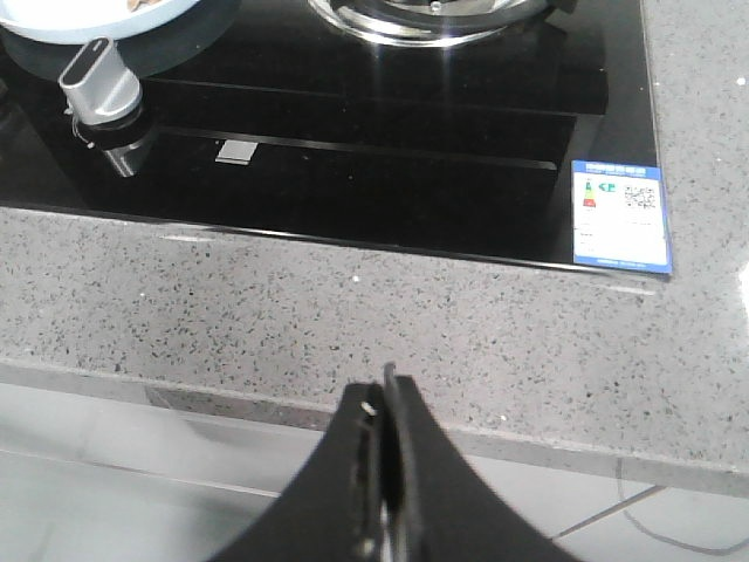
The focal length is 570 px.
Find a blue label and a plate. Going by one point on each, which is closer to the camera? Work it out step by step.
Blue label: at (622, 217), depth ≈ 29.4 cm
Plate: at (87, 18), depth ≈ 38.8 cm
Comparison: 29.4 < 38.8
Closer: blue label
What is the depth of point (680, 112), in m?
0.338
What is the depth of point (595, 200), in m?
0.300
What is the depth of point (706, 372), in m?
0.258
